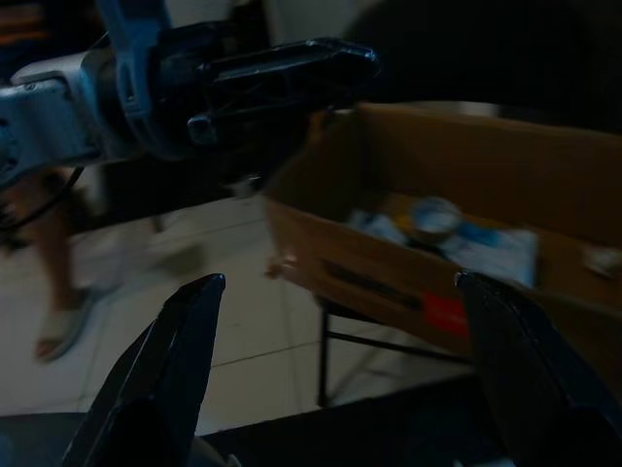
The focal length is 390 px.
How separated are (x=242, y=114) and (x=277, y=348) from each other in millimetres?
790

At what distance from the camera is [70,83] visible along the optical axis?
0.185 m

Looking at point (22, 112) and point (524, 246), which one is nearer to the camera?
point (22, 112)

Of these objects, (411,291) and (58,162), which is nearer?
(58,162)

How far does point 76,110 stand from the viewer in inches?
7.54

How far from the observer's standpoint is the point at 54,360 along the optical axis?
102.6 cm

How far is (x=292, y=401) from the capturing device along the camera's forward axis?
2.709 feet

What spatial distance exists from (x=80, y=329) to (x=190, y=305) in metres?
1.176

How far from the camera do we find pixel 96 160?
0.210 metres

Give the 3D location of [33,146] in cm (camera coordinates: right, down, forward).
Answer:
(-14.1, -4.1, 20.0)

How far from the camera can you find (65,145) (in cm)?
20.1

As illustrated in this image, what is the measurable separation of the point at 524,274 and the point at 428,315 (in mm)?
154

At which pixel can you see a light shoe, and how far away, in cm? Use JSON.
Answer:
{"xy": [63, 326], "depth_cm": 107.4}

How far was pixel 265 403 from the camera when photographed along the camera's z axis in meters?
0.832

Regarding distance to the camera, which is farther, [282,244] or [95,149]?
[282,244]

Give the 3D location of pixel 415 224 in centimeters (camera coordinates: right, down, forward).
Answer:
(14.4, -0.3, 53.9)

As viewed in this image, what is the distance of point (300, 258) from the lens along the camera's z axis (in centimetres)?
49.4
